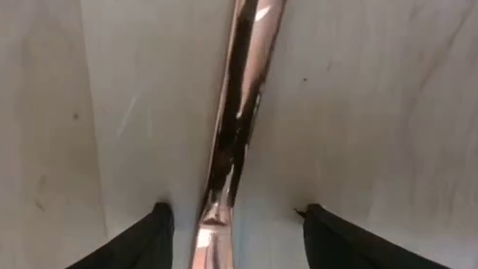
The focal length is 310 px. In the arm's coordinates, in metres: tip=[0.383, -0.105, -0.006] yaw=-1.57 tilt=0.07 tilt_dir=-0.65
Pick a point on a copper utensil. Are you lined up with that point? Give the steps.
Copper utensil: pixel (231, 154)
Where the gripper would land: (235, 214)
Gap right in the picture ≈ -0.002 m
Gap up in the picture ≈ 0.022 m
Picture right, in the arm's axes = (cos(yaw), sin(yaw)) = (cos(-1.57), sin(-1.57)) = (0.001, -1.000)
Picture up, in the arm's axes = (-sin(yaw), cos(yaw)) = (1.000, 0.001)
Move = gap right · picture right + gap up · picture up = -0.002 · (0.001, -1.000) + 0.022 · (1.000, 0.001) = (0.022, 0.002) m
Goal = tip + move = (0.383, -0.105) + (0.022, 0.002) = (0.405, -0.103) m
Length of the move = √(0.022² + 0.002²) = 0.022 m
Lined up (within 0.02 m)? 0.022 ≥ 0.02, so no
